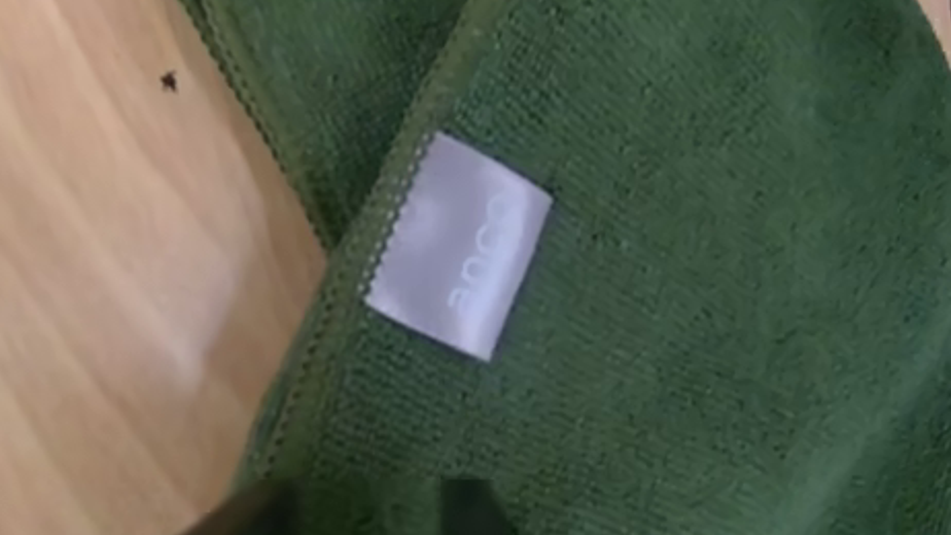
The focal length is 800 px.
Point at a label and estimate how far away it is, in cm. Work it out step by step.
Location: (455, 247)
Edges: (423, 335), (497, 162)
Size in the image = √((497 - 423)² + (335 - 162)²) = 188 px
Actual size ≈ 3.2 cm
Distance from the camera = focal length × actual size / size in the image = 800 × 3.2 / 188 = 13.6 cm
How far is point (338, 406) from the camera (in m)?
0.13
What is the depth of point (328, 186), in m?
0.15
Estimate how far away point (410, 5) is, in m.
0.15
